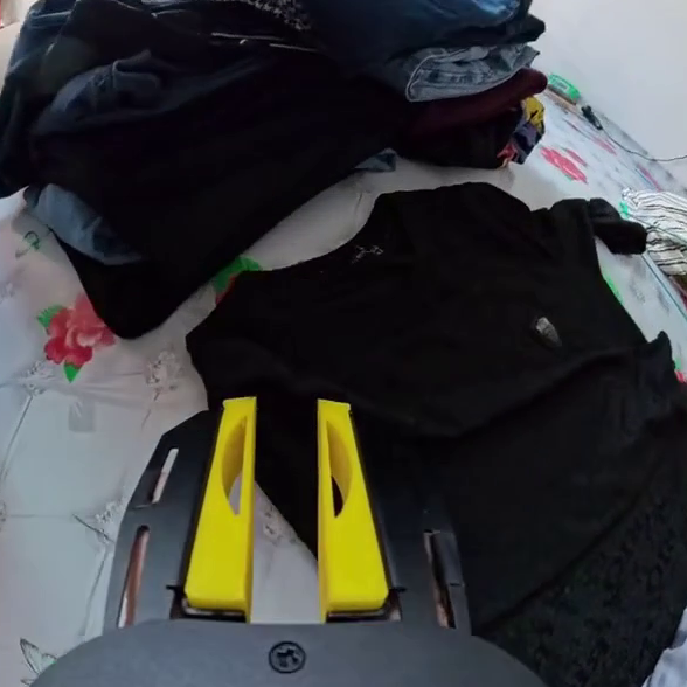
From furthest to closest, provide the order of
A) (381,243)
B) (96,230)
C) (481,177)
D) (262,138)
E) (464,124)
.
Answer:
(481,177)
(464,124)
(381,243)
(262,138)
(96,230)

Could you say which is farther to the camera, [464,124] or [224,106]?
[464,124]

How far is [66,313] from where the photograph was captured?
235 mm

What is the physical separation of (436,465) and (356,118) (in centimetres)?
31.5

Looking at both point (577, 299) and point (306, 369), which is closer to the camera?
point (306, 369)

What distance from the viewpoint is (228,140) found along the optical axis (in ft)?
0.695

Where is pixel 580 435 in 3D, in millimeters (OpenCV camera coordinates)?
(224, 74, 257)

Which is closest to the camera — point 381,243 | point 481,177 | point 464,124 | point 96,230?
point 96,230

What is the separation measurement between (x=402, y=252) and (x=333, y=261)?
68 millimetres

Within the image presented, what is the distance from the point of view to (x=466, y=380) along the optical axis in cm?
26.1

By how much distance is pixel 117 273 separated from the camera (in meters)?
0.216

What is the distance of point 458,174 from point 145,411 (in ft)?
1.639

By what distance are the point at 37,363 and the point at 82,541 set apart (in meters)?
0.161

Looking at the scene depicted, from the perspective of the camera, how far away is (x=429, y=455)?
225 millimetres

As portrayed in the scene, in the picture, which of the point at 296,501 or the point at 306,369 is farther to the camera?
the point at 306,369

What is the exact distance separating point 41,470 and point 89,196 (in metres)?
0.216

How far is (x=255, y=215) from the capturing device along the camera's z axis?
254 mm

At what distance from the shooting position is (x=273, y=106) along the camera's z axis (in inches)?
8.94

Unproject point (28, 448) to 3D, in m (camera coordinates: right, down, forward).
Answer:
(-0.246, 0.072, 0.171)

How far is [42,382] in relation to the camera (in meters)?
0.200

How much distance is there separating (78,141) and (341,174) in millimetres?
250

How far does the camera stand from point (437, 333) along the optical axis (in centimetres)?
27.8

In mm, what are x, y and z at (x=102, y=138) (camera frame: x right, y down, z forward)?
(-147, -143, 157)
